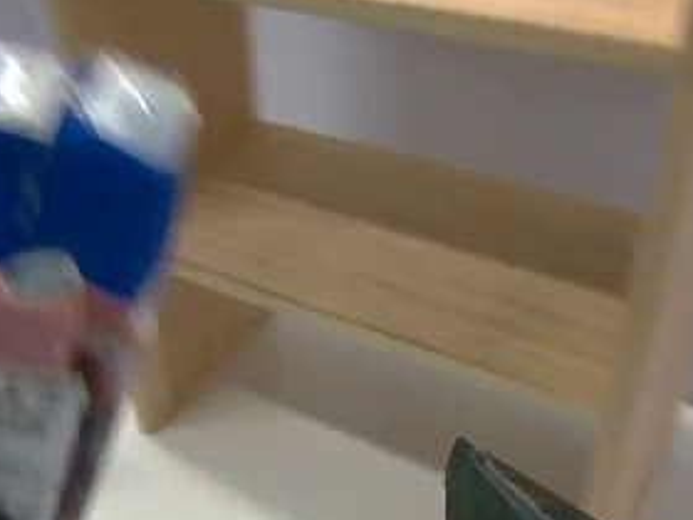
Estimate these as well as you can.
What's the distance to pixel <181, 347> from the camera position in centimeters? Format: JSON
Answer:
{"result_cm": 84}
Does pixel <454, 234> fall at a range of less than 98 centimeters from the camera? Format: JSON
Answer:
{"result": true}
Would you say pixel <590, 169> is behind pixel <134, 216>, depth-wise, from the camera's view? Format: JSON
Answer:
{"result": true}
If you measured straight from pixel <624, 45> to pixel <176, 516> with a ruler, what would you get in centimeters? Format: JSON
Answer:
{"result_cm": 51}
Pixel <176, 516>: more than 40 centimeters from the lens or not? Format: JSON
Answer:
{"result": true}
Where along the depth axis is pixel <624, 45>, counting from the camera in centimeters? Format: JSON
Answer:
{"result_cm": 44}
Is pixel <303, 204> more distant from the camera than 140 centimeters? Format: JSON
Answer:
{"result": false}
